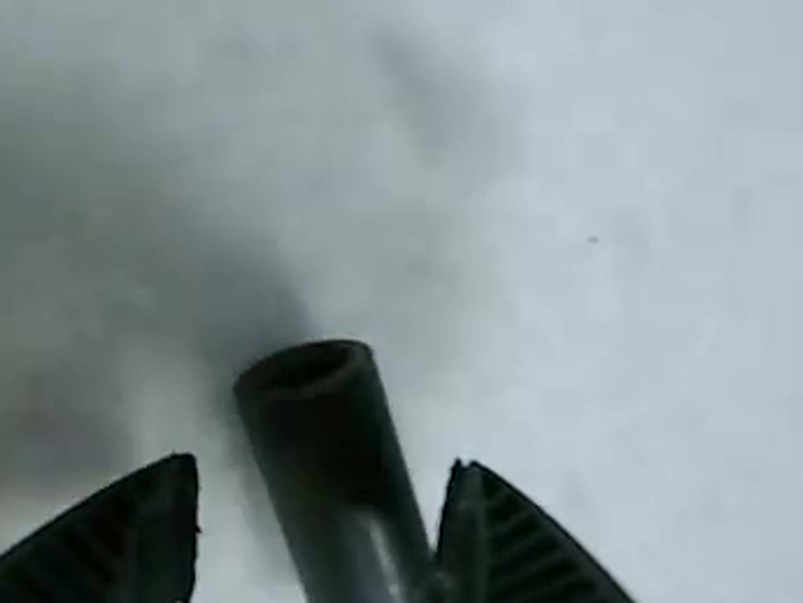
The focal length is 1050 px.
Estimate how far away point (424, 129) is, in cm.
13.2
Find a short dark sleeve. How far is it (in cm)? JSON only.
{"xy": [331, 490], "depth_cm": 11.7}
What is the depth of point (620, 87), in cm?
15.1
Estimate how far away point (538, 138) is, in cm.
14.3
